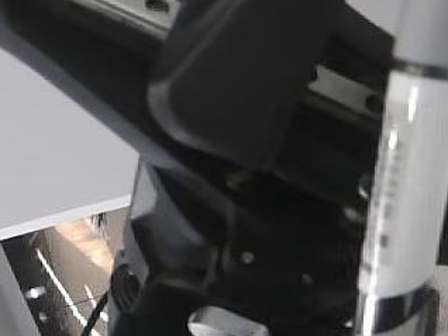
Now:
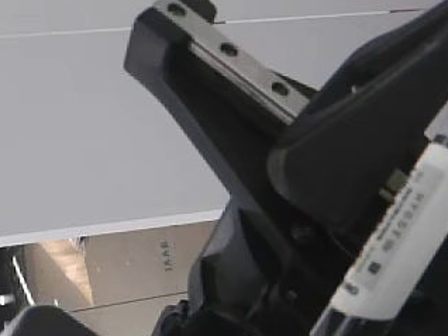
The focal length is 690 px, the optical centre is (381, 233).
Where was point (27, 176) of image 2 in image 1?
[28, 164]
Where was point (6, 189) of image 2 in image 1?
[10, 179]
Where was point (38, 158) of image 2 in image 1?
[36, 144]
